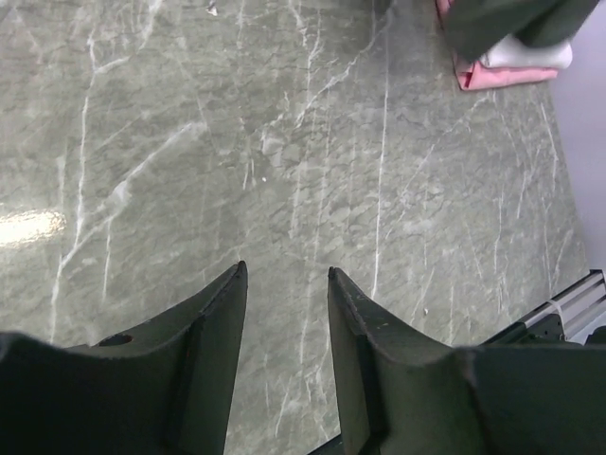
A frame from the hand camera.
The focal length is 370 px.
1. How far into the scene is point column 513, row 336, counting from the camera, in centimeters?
51.3
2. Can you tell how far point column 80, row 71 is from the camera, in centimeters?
27.4
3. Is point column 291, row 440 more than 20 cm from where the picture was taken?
Yes.
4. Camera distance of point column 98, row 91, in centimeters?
27.9
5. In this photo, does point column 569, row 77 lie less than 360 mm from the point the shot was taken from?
No.
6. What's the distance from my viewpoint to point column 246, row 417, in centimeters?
31.2
